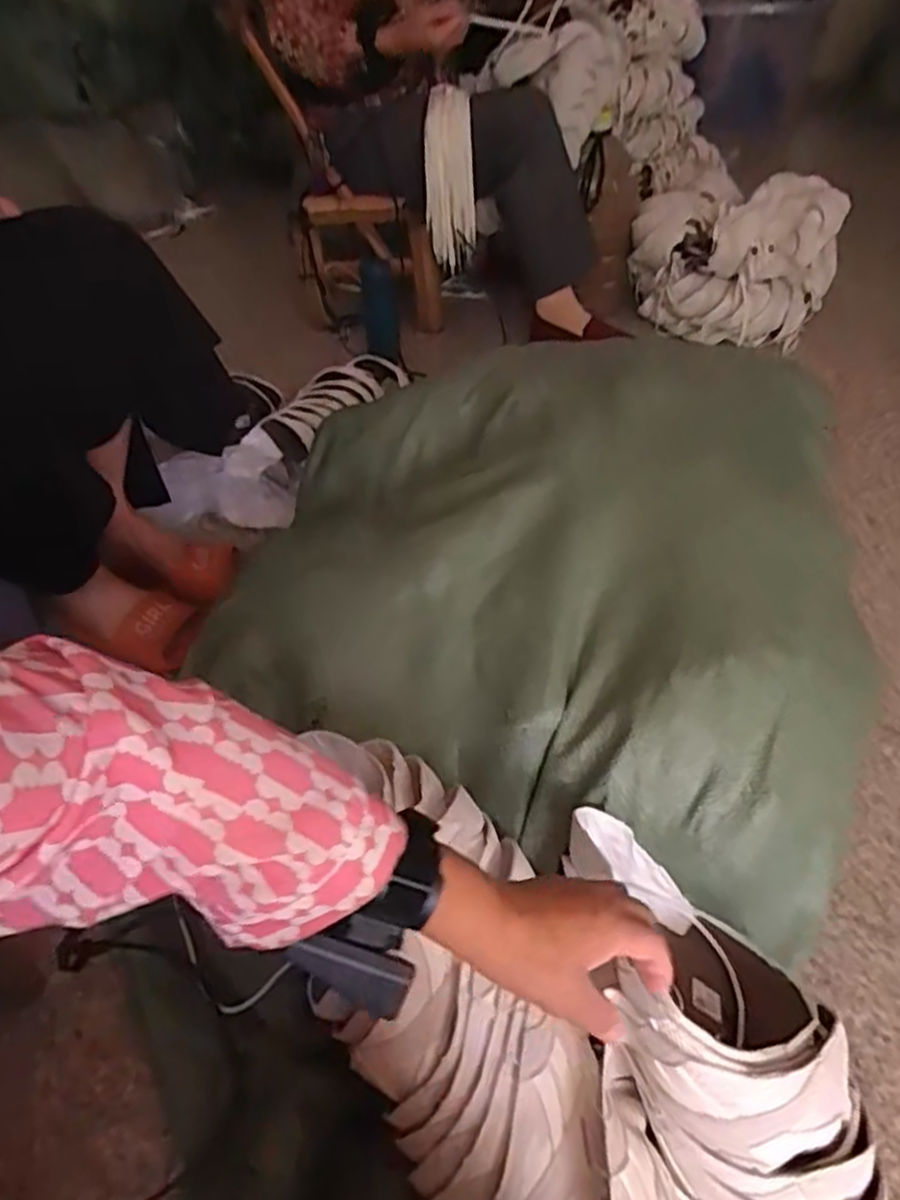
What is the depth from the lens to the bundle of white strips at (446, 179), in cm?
136.6
